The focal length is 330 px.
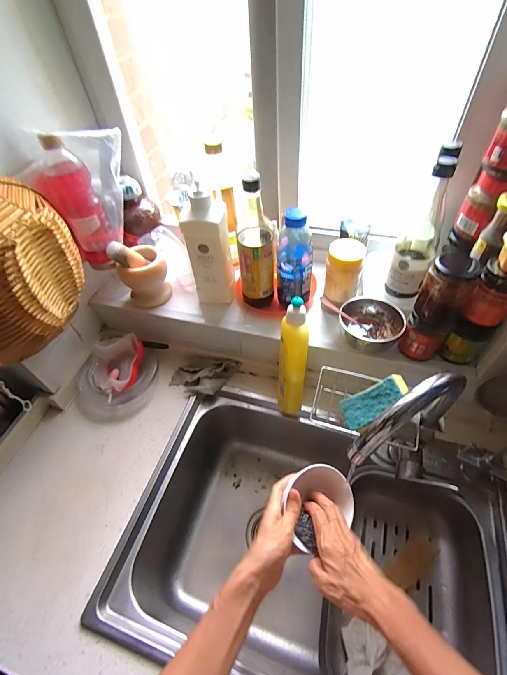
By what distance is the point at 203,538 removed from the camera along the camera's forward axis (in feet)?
2.49

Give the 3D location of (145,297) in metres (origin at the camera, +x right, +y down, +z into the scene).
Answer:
(-0.239, -0.089, 0.724)

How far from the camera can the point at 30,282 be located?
531mm

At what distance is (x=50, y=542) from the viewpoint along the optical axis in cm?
57.9

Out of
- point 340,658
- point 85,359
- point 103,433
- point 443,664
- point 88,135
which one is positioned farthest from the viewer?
point 85,359

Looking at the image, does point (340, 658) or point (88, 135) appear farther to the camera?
point (88, 135)

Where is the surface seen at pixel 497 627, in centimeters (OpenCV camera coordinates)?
(34.6, 41.2, 46.5)

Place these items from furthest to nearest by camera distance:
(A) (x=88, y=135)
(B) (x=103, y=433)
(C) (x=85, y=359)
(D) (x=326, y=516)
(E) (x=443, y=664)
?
1. (C) (x=85, y=359)
2. (B) (x=103, y=433)
3. (A) (x=88, y=135)
4. (D) (x=326, y=516)
5. (E) (x=443, y=664)

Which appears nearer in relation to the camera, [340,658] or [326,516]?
[326,516]

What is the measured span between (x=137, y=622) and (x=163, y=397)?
0.39 m

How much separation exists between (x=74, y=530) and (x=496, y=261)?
2.713 feet

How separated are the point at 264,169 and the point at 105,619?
2.731 feet

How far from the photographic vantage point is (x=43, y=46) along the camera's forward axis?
607 millimetres

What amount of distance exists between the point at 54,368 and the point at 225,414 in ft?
1.29

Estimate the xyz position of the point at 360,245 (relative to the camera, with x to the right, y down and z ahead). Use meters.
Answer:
(0.201, -0.174, 0.616)

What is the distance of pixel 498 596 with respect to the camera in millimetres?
483

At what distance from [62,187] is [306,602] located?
3.082ft

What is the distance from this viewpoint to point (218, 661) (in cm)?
34.6

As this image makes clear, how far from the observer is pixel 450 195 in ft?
1.94

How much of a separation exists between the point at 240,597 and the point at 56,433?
529 mm

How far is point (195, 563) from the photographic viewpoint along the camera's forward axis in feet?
2.40

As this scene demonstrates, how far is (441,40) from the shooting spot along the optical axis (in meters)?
0.55

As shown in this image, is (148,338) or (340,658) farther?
(148,338)
